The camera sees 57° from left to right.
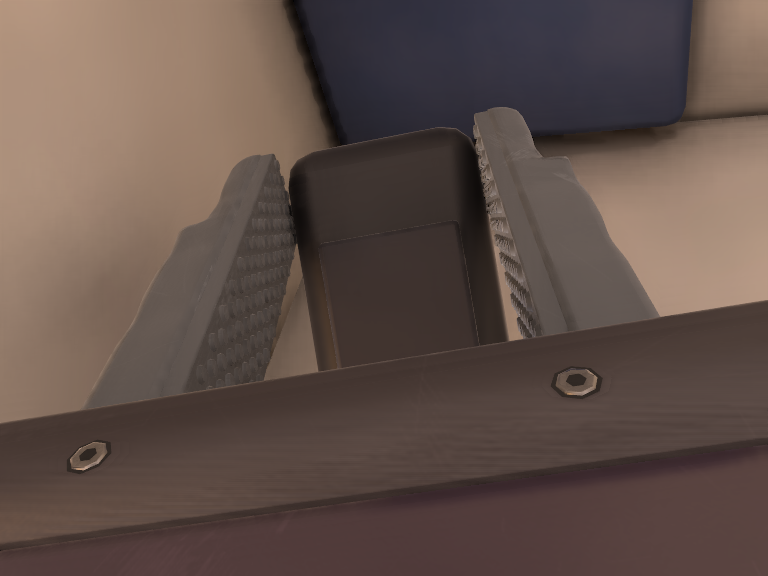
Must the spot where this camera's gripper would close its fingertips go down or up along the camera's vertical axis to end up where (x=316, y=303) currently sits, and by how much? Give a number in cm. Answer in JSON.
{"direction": "down", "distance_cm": 3.3}

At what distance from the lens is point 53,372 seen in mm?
175

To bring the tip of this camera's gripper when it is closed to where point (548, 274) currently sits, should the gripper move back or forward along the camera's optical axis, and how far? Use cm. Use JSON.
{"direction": "back", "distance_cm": 7.8}

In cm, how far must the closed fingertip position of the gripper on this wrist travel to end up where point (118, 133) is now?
7.7

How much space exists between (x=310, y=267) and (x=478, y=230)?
43mm

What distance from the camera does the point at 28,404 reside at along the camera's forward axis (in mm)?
167

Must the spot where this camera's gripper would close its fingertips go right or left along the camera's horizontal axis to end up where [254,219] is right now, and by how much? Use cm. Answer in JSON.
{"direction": "left", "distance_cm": 2.7}

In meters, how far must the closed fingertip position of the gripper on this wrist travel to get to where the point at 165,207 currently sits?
0.076

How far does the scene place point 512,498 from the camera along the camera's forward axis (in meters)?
0.058

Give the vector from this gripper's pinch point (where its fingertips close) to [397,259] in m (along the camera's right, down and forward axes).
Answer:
(0.004, 0.022, -0.012)

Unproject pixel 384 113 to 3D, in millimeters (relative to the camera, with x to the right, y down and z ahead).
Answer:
(0, -81, 331)

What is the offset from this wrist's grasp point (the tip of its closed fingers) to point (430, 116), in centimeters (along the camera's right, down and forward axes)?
(2.2, -5.0, 14.4)

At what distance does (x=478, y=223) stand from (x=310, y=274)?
0.143 ft

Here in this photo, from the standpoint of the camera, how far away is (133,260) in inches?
8.06

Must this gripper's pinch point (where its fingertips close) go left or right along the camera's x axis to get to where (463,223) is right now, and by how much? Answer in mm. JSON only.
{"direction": "right", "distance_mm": 20}

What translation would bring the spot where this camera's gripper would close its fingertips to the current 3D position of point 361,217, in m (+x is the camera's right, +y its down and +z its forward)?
(-0.005, 0.011, -0.008)

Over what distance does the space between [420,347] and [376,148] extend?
0.050 metres

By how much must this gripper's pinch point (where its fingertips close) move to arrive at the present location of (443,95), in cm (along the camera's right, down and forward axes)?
(2.7, -5.7, 13.4)

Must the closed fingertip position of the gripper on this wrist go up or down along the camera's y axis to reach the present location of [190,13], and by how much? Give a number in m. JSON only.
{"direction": "up", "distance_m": 0.062}

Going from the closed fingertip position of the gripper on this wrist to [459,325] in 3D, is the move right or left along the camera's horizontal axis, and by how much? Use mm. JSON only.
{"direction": "right", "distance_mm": 18}
